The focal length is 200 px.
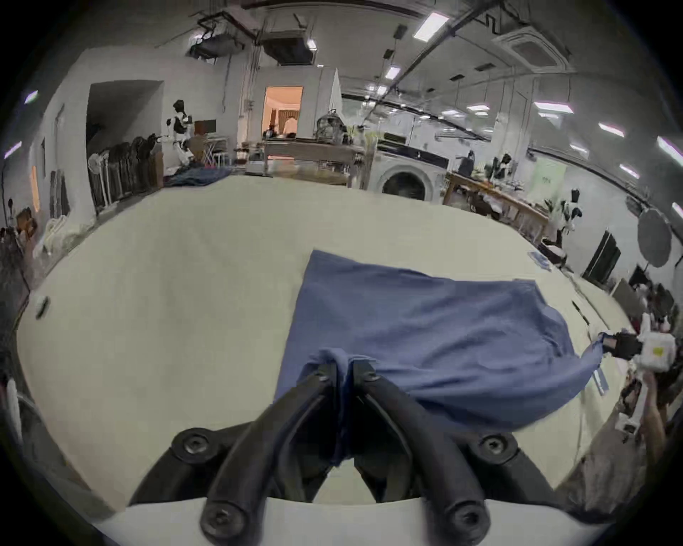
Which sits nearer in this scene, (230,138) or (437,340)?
(437,340)

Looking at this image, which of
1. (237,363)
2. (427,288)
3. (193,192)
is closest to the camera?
(237,363)

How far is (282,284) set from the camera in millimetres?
318

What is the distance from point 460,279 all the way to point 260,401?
0.46 metres

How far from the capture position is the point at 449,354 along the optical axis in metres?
0.25

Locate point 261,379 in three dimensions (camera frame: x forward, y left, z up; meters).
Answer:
(0.198, 0.090, -0.119)

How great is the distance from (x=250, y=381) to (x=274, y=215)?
441mm

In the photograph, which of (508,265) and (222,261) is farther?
(508,265)

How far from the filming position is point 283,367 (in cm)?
21.4

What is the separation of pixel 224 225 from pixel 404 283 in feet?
1.41

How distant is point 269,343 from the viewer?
0.773 feet

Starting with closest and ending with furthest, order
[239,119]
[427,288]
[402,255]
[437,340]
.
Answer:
[437,340] → [427,288] → [402,255] → [239,119]

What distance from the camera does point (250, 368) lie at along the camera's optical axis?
0.672 ft

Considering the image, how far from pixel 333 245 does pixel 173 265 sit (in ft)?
1.11

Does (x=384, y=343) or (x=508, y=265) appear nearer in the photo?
(x=384, y=343)

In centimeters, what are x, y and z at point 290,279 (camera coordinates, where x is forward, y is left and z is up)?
(33.0, 8.6, -1.0)

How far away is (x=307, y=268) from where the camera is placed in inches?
13.93

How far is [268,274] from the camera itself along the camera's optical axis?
332 millimetres

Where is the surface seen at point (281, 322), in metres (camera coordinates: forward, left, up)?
(0.263, 0.082, -0.067)

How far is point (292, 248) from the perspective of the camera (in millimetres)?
407

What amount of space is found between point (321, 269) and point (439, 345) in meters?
0.23

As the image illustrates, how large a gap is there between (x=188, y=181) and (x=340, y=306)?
0.87m

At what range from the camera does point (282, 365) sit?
0.22 meters
